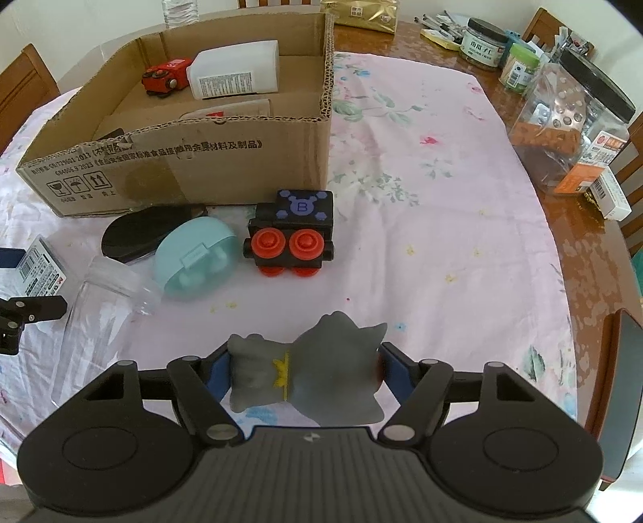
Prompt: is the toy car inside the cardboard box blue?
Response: No, the toy car in the cardboard box is red.

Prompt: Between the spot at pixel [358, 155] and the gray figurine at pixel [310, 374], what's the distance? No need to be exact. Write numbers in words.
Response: Eighteen centimetres

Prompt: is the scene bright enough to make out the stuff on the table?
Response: Yes, brightly lit

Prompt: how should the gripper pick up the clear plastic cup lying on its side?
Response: Gently, so it doesn't get crushed

